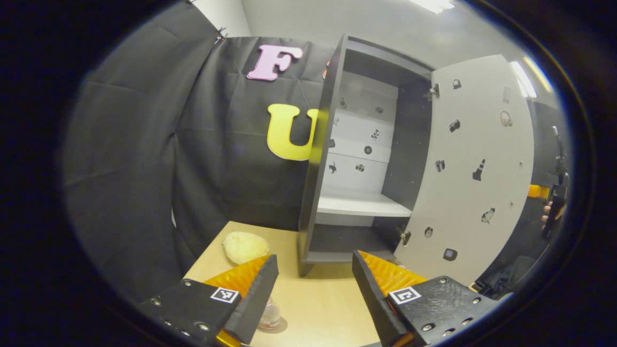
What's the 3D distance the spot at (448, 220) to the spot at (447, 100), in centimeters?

43.2 cm

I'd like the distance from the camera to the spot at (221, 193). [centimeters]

85.1 cm

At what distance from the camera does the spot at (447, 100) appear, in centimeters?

36.6 cm

